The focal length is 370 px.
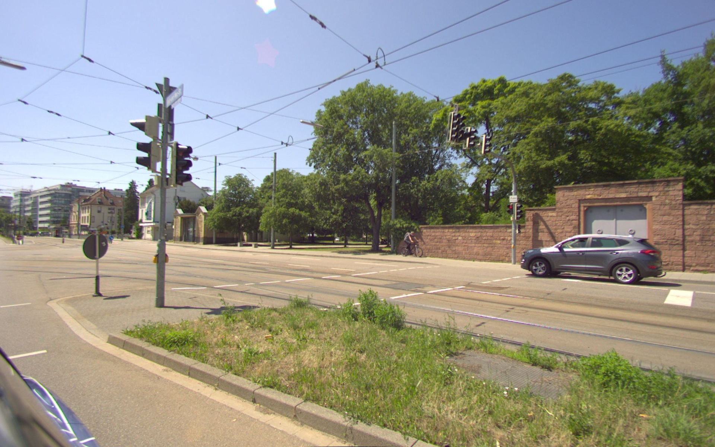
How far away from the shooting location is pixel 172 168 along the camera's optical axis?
755 centimetres

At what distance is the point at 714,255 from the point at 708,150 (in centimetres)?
1610

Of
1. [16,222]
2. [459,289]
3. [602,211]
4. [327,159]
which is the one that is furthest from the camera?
[16,222]

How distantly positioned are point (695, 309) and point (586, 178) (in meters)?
16.3

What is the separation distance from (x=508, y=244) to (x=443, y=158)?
14954 millimetres

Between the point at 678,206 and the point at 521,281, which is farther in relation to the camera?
the point at 678,206

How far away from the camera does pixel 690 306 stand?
28.9ft

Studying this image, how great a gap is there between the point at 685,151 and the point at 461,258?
18.2 metres

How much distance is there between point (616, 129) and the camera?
2013cm

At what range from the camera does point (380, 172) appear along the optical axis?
26330 millimetres

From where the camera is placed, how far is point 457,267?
65.6ft

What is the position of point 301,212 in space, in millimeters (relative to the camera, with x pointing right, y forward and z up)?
(-5869, 43366, 1097)

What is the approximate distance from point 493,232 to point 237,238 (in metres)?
37.1

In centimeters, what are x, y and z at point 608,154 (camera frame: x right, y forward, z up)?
(1473, 2131, 378)

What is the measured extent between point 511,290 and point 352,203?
2136cm

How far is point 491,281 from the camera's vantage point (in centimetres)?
1357

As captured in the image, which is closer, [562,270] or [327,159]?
[562,270]

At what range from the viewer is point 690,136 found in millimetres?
25708

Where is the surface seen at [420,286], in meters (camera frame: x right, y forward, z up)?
(2.26, 12.18, -2.03)

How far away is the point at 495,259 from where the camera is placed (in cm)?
2104

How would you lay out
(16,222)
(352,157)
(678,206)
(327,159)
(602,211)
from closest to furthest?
1. (678,206)
2. (602,211)
3. (352,157)
4. (327,159)
5. (16,222)

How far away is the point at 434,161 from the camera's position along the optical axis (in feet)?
105

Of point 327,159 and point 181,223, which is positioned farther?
point 181,223
